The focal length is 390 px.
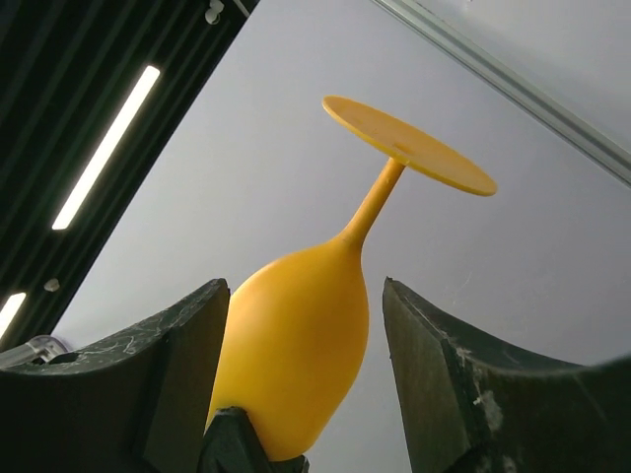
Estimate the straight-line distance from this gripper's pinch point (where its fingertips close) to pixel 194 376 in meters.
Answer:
0.056

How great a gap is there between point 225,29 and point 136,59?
596 mm

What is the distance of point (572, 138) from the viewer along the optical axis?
625 millimetres

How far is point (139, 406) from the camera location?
7.4 centimetres

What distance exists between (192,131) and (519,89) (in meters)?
0.602

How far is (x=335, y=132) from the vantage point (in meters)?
0.723

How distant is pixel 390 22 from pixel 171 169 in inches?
20.05

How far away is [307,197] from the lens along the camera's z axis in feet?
2.457

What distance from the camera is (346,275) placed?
17.7 cm

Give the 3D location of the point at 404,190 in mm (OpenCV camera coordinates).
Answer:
(173, -92, 710)

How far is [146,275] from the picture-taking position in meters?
0.846

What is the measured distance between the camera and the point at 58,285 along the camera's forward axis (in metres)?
2.749

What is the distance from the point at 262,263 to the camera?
2.572ft

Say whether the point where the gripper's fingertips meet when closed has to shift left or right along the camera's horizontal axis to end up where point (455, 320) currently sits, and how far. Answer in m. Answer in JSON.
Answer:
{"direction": "right", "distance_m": 0.040}

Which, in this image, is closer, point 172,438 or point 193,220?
point 172,438

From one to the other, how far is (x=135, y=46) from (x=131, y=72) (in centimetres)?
14.2

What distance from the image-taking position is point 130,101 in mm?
2160

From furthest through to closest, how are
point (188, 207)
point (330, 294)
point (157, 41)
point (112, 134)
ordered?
point (112, 134), point (157, 41), point (188, 207), point (330, 294)

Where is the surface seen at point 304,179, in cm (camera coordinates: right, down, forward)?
(-1.2, -11.8, 74.6)

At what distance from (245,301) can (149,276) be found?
734 millimetres

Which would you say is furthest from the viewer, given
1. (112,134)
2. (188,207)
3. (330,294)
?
(112,134)

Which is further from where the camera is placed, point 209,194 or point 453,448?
point 209,194

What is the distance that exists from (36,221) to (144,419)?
267.7 cm

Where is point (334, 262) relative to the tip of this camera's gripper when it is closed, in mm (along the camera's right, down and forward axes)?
(13, -8, 27)

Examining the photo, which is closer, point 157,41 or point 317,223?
point 317,223

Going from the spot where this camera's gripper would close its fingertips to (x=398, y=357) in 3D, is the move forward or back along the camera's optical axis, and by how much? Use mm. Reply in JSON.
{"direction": "back", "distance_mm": 25}

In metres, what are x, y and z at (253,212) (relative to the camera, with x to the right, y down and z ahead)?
(-0.112, -0.057, 0.775)
